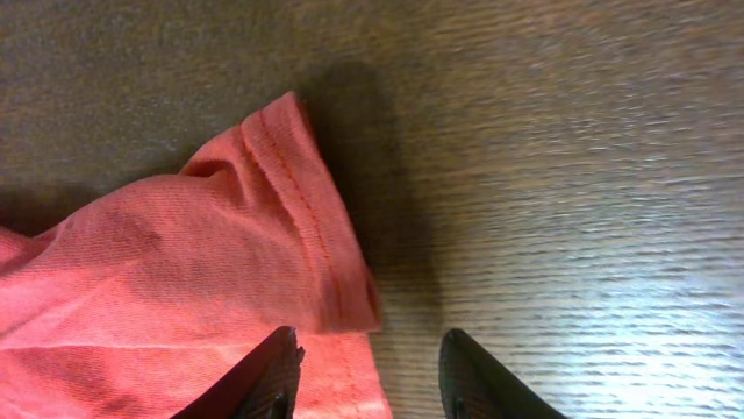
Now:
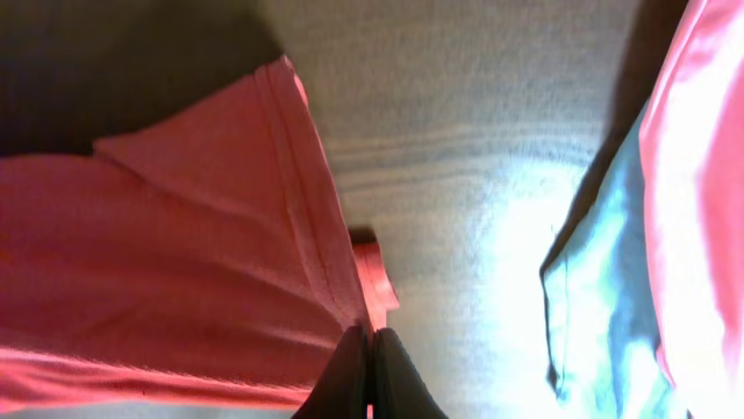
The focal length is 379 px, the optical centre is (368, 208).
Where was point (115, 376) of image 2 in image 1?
out of view
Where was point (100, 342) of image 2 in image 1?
out of view
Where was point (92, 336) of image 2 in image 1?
out of view
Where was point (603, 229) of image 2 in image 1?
out of view
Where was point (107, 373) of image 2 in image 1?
out of view
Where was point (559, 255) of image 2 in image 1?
out of view
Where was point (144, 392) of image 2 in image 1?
out of view
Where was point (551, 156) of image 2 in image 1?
out of view
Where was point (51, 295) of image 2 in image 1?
out of view
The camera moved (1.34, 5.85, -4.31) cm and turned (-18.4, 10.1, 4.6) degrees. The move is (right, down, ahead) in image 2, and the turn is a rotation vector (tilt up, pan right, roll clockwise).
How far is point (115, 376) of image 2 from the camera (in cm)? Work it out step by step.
Match in image 1: out of view, so can't triangulate
Estimated depth ≈ 25.4 cm
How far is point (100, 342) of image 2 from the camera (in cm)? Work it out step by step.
Match in image 1: out of view, so can't triangulate
Estimated depth ≈ 23.0 cm
